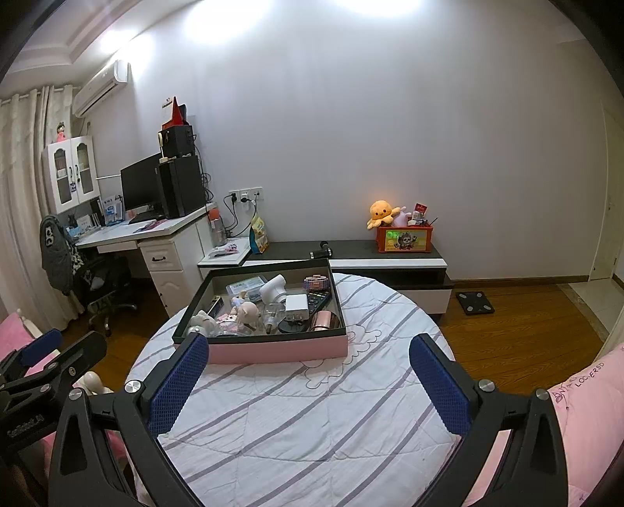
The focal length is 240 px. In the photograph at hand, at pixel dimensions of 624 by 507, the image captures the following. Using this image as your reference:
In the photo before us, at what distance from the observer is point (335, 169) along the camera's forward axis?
1388 millimetres

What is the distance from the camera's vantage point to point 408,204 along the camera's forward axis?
140.9 cm

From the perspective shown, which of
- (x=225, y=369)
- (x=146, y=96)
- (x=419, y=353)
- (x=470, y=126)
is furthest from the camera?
(x=146, y=96)

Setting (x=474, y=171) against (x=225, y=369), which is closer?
(x=225, y=369)

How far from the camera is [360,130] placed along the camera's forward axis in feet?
4.110

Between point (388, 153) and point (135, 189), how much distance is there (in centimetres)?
182.6

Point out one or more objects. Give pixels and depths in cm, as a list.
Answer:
- copper cylinder (326, 320): 37.1 cm
- white charger (296, 302): 42.2 cm
- striped white cloth (312, 429): 24.8 cm
- scale (475, 302): 139.4 cm
- small doll (246, 311): 40.3 cm
- low dark cabinet (351, 254): 137.4 cm

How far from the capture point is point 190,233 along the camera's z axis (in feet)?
4.321

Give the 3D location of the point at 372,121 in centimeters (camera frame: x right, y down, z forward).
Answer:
(39.2, -87.6, 121.5)

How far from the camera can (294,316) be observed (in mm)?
405

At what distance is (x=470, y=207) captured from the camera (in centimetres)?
132.9

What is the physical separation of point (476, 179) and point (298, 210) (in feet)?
4.092

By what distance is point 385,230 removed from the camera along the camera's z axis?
1294mm

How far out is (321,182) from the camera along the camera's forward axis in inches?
56.64

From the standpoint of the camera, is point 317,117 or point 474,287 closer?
point 317,117

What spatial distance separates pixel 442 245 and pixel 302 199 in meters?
1.015

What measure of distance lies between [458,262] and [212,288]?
1.649m

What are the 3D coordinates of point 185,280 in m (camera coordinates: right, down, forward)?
(-0.712, 0.073, 1.282)
